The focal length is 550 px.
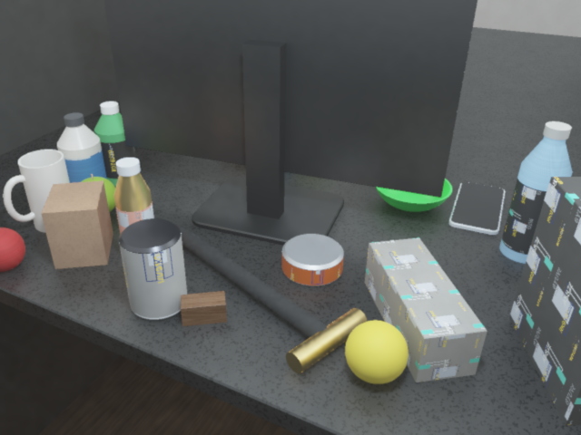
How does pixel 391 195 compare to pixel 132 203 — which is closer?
pixel 132 203

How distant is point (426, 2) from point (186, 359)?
51.3cm

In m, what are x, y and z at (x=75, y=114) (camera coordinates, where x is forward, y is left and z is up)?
(0.883, 0.350, 0.168)

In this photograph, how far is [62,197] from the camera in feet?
2.487

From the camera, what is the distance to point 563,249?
0.576m

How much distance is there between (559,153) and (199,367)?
20.73 inches

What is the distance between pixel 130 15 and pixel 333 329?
0.548m

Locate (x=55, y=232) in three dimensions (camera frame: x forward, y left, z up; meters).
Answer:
(0.740, 0.321, -0.021)

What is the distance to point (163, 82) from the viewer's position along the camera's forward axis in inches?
33.59

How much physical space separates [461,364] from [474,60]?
1308 mm

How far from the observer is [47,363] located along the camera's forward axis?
1361 mm

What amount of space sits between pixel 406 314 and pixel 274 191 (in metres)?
0.316

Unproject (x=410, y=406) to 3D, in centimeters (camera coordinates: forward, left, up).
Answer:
(58.4, -12.5, -19.8)

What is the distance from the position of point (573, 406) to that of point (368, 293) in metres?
0.267

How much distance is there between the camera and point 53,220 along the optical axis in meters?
0.730

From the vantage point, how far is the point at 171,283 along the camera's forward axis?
0.663 m

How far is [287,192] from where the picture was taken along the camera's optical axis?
954 millimetres

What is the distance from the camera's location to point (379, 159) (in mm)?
800

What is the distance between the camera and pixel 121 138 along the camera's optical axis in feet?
3.097
